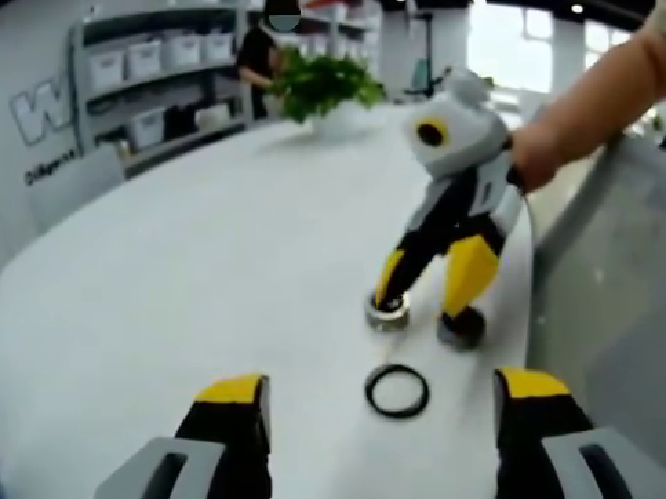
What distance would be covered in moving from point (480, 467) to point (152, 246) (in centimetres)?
52.3

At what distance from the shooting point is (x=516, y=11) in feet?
8.81

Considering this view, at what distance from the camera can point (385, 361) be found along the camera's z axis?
0.22 meters

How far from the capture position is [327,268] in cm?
33.6

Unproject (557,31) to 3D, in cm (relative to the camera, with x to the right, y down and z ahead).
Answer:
(320.5, -332.3, 247.0)

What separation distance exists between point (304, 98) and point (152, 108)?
6.800 ft

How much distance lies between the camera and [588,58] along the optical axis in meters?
2.38

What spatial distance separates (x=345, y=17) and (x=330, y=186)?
3673 mm

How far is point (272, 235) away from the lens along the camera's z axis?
16.33 inches

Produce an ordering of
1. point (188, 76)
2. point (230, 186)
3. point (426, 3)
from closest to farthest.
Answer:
point (230, 186) → point (188, 76) → point (426, 3)

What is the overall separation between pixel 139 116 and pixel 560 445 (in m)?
2.50

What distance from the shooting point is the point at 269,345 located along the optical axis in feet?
0.82

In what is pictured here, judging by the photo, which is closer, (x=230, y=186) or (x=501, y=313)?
(x=501, y=313)

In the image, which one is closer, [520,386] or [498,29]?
[520,386]

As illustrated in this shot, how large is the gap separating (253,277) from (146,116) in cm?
221.5

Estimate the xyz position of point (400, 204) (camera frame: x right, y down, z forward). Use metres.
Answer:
(0.106, -0.071, 0.452)

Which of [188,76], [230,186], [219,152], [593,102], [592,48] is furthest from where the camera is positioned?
[592,48]

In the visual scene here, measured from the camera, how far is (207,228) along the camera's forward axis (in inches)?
18.05

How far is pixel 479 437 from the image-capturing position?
152mm

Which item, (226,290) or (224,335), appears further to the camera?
(226,290)

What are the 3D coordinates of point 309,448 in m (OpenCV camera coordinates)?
(-0.021, 0.135, 0.167)

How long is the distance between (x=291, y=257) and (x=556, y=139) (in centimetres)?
32.7

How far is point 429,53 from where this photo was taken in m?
1.68
